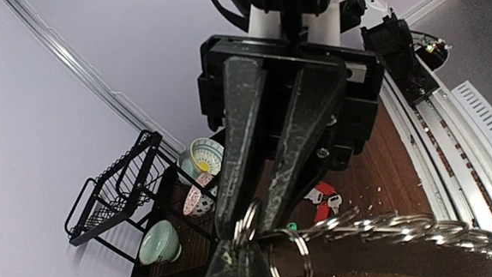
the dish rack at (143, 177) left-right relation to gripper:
left
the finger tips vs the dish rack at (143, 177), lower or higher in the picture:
lower
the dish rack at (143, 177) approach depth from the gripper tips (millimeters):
302
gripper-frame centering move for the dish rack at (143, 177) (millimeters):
left by 164; down by 221
